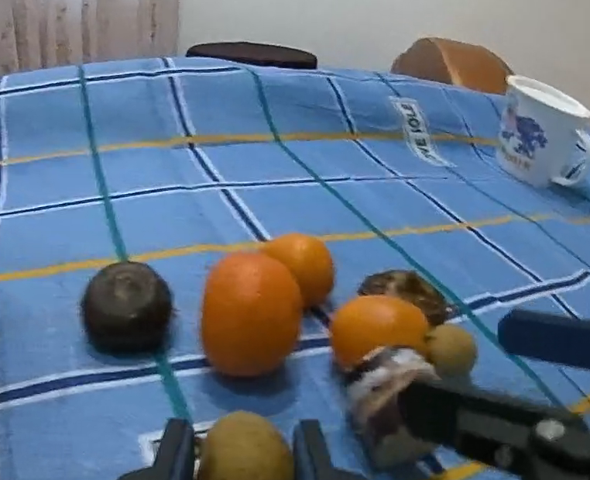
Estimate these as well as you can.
Measured from the camera, the small green-brown fruit at (x=245, y=467) is 10 centimetres away.
Along the camera's viewing axis, the surface at (x=337, y=420) is 16 centimetres out.
Going straight from the small green-brown fruit at (x=245, y=467) to the surface at (x=276, y=274) covers 8 centimetres.
Straight-line distance, the surface at (x=544, y=436) to the surface at (x=337, y=420): 9 centimetres.
Between the surface at (x=544, y=436) and the surface at (x=243, y=37), the lens is nearest to the surface at (x=544, y=436).
Checking the surface at (x=103, y=14) against the surface at (x=361, y=191), the farther from the camera turns out to be the surface at (x=103, y=14).
Looking at the surface at (x=488, y=419) and the surface at (x=276, y=274), what sits nearer the lens is the surface at (x=488, y=419).
